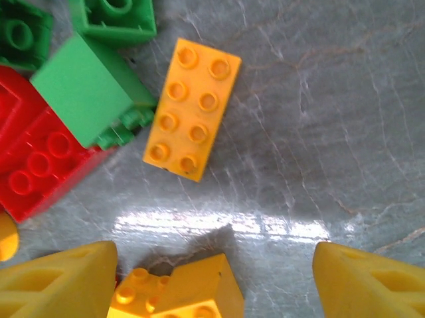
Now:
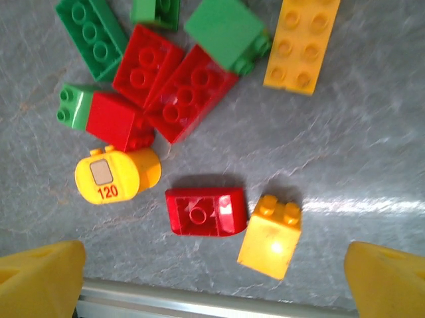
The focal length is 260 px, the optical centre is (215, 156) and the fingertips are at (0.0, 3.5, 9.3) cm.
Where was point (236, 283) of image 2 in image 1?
out of view
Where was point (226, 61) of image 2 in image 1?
[84, 136]
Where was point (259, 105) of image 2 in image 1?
[142, 181]
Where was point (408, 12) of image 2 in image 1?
[305, 106]
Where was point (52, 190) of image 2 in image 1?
out of view
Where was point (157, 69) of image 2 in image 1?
[4, 118]
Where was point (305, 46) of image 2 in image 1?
[192, 125]
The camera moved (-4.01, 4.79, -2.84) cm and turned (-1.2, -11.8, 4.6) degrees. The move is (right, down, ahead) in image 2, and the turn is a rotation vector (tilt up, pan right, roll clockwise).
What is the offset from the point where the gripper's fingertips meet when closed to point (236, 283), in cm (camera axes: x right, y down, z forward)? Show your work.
In image 1: out of view, so can't triangulate
Estimated depth ≈ 21.6 cm
Right of the camera = (x − centre x) × depth ÷ focal length = (236 − 215) × 21.6 ÷ 260 = 1.7 cm
Down from the camera = (y − centre y) × depth ÷ focal length = (283 − 156) × 21.6 ÷ 260 = 10.6 cm
Offset = (right, down, depth) − fingertips = (1.7, 10.6, 21.6) − (0.0, 3.5, 9.3) = (1.7, 7.1, 12.3) cm
If I closed now, would that point be between the fingertips? no
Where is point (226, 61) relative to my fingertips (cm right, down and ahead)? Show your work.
In image 1: (84, 136)
Lens distortion: small
Without the rotation = (84, 136) rotated by (1.2, 11.8, -4.6) degrees = (144, 140)
Shift in x = 144 − 226 = -82 px
Pixels from centre = 144 − 215 = -71 px
Depth = (focal length × move right − pixels from centre × move ahead) ÷ shift = (260 × (-4.01) − (-71) × (-2.84)) ÷ (-82) = (-1042.6 − 201.64) ÷ (-82) = -1244.24 ÷ (-82) = 15.2 cm
Right of the camera = (x − centre x) × depth ÷ focal length = (226 − 215) × 15.2 ÷ 260 = 0.6 cm
Down from the camera = (y − centre y) × depth ÷ focal length = (61 − 156) × 15.2 ÷ 260 = -5.6 cm
Offset = (right, down, depth) − fingertips = (0.6, -5.6, 15.2) − (0.0, 3.5, 9.3) = (0.6, -9.1, 5.9) cm
If I closed now, would that point be between the fingertips? no
